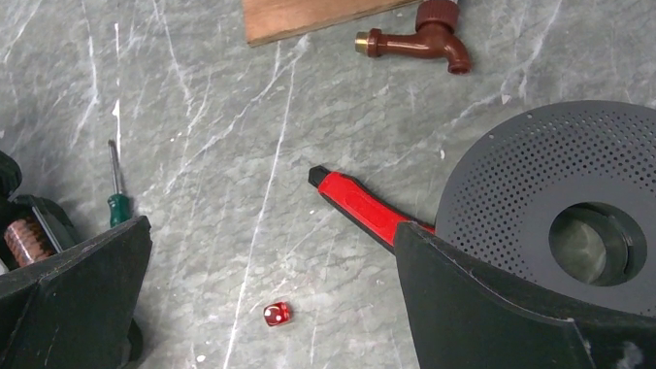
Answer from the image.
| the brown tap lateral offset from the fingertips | right 5.5 in |
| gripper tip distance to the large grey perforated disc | 9.9 in |
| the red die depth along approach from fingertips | 2.6 in |
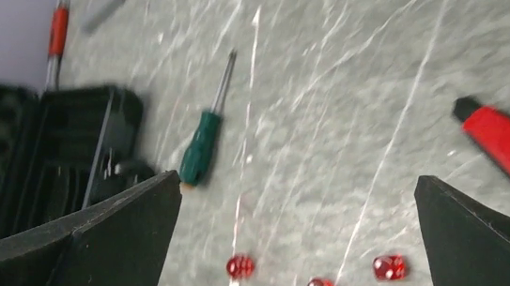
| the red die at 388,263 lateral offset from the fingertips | right 2.4 in |
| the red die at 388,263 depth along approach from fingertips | 1.4 in |
